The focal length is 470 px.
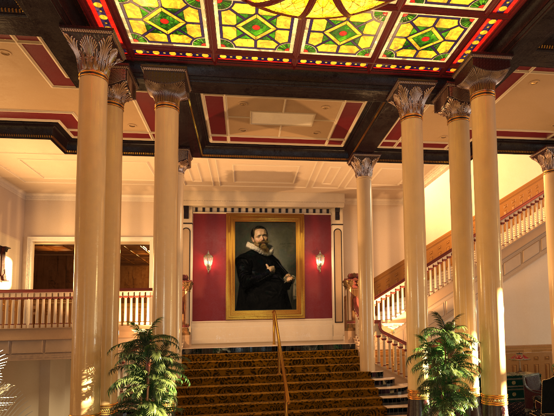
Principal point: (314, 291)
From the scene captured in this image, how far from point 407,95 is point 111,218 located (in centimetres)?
499

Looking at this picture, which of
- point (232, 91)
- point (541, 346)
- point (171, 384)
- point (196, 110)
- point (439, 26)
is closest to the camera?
point (171, 384)

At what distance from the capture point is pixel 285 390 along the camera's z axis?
28.0 ft

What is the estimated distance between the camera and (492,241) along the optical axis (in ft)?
22.4

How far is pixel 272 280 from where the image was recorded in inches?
602

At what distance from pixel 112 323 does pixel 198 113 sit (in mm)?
4588

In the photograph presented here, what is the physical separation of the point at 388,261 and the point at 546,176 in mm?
6236

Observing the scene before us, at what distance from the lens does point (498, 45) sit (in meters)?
7.08

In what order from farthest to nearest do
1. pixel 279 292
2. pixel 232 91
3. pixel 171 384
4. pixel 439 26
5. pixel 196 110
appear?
pixel 279 292
pixel 196 110
pixel 232 91
pixel 439 26
pixel 171 384

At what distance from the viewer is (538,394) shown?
29.5 ft

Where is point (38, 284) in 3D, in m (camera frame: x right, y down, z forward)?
(-9.74, -0.28, 16.62)

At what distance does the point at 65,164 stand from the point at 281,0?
9.16 m

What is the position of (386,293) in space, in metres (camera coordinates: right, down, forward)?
(1.85, 0.04, 12.09)

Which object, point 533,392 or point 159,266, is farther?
point 533,392

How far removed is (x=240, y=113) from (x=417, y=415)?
21.7 ft

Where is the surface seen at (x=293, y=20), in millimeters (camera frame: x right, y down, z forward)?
(-337, -3753, 6521)

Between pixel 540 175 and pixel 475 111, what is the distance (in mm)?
11831

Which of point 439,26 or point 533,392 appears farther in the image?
point 533,392

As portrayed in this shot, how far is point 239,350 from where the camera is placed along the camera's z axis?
11225 millimetres

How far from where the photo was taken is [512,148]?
11032mm

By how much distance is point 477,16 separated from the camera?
21.2 feet

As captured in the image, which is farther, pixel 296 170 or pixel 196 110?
pixel 296 170

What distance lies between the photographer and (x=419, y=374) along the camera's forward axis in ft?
24.2
